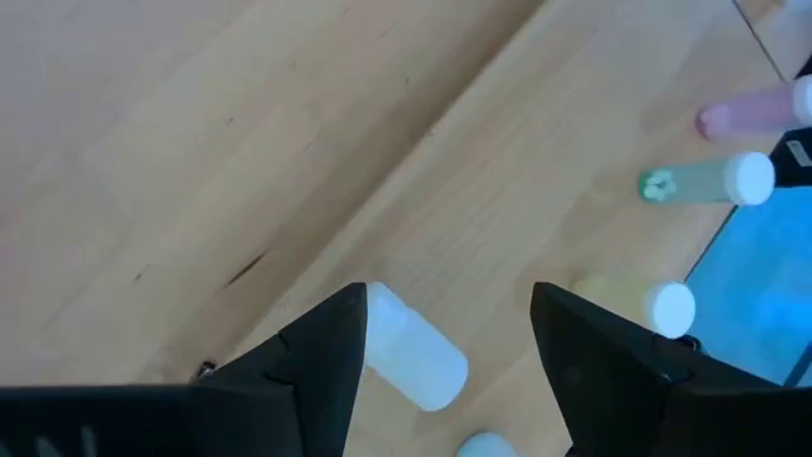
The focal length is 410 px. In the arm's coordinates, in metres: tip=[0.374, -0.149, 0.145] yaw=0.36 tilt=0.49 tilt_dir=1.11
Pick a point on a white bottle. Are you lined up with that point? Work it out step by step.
White bottle: pixel (415, 359)
Spot straight below the gripper: (354, 266)
Gap right in the picture ≈ 0.022 m
Gap up in the picture ≈ -0.043 m
Picture right, in the arm's axes = (cos(yaw), sin(yaw)) = (cos(0.36), sin(0.36)) = (0.936, 0.352)
Picture up, in the arm's axes = (-sin(yaw), cos(yaw)) = (-0.352, 0.936)
Move = gap right · picture right + gap up · picture up = 0.022 · (0.936, 0.352) + (-0.043) · (-0.352, 0.936) = (0.036, -0.033) m
Goal = tip + move = (0.374, -0.149) + (0.036, -0.033) = (0.410, -0.182) m
Length of the move = √(0.036² + (-0.033)²) = 0.049 m
Lined up (within 0.02 m)? 0.049 ≥ 0.02, so no
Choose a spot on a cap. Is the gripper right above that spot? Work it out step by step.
Cap: pixel (749, 169)
Spot straight below the gripper: (354, 266)
Gap right in the picture ≈ 0.185 m
Gap up in the picture ≈ 0.048 m
Picture right, in the arm's axes = (cos(yaw), sin(yaw)) = (cos(0.36), sin(0.36)) = (0.936, 0.352)
Picture up, in the arm's axes = (-sin(yaw), cos(yaw)) = (-0.352, 0.936)
Move = gap right · picture right + gap up · picture up = 0.185 · (0.936, 0.352) + 0.048 · (-0.352, 0.936) = (0.156, 0.110) m
Goal = tip + move = (0.374, -0.149) + (0.156, 0.110) = (0.530, -0.039) m
Length of the move = √(0.156² + 0.110²) = 0.191 m
Lined up (within 0.02 m)? 0.191 ≥ 0.02, so no
